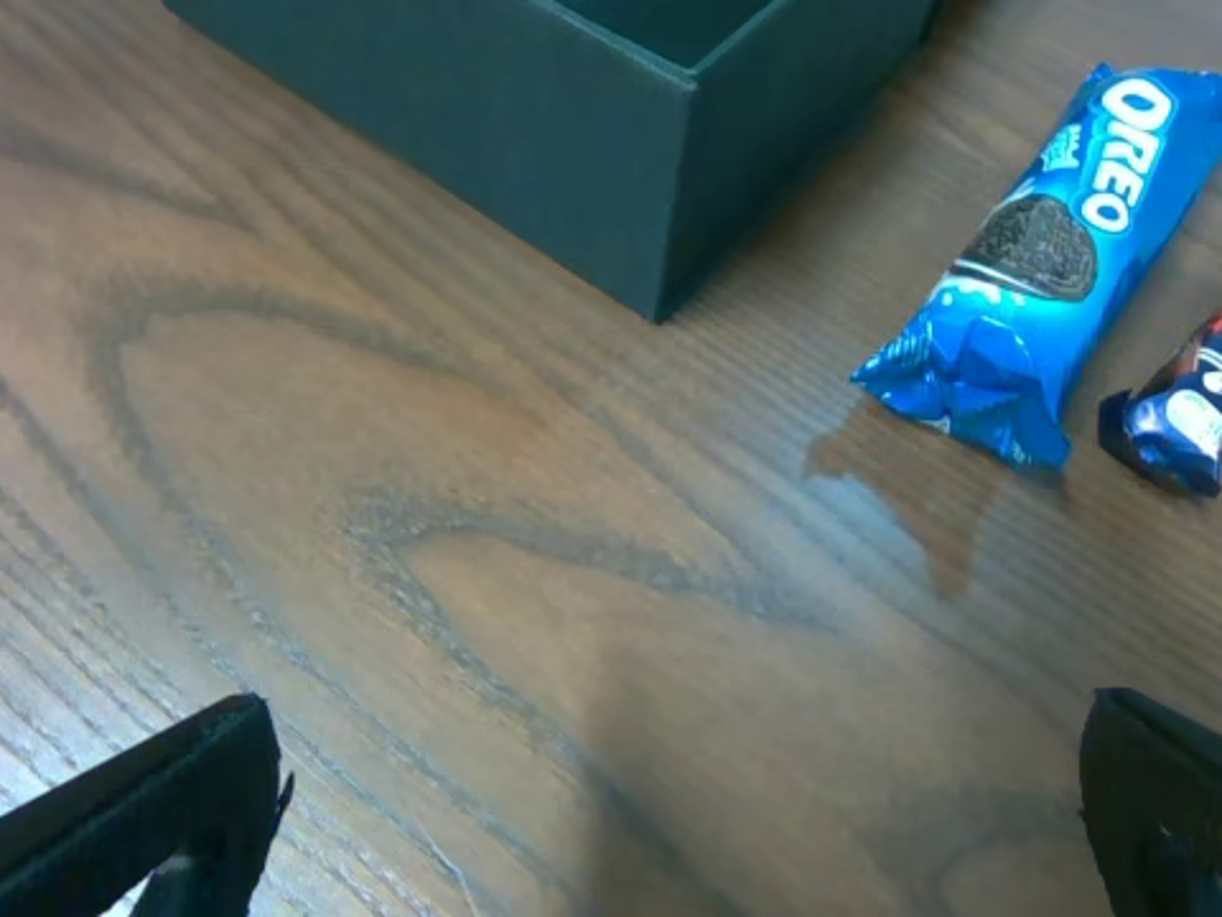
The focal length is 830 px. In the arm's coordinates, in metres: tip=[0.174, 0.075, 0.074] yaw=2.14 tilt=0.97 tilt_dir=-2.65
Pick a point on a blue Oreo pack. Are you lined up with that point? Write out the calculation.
Blue Oreo pack: pixel (976, 368)
Going straight down, the gripper lands at: (619, 842)
Offset right in the picture ≈ 0.082 m
Offset up in the picture ≈ 0.106 m
Picture right, in the arm's axes = (cos(yaw), sin(yaw)) = (cos(2.14), sin(2.14)) = (-0.539, 0.842)
Picture up, in the arm's axes = (-sin(yaw), cos(yaw)) = (-0.842, -0.539)
Move = offset right · picture right + offset up · picture up = 0.082 · (-0.539, 0.842) + 0.106 · (-0.842, -0.539) = (-0.133, 0.012) m
Target = tip + move = (0.174, 0.075) + (-0.133, 0.012) = (0.041, 0.087) m
Length of the move = √((-0.133)² + 0.012²) = 0.134 m
Lined up (within 0.02 m)? 0.134 ≥ 0.02, so no
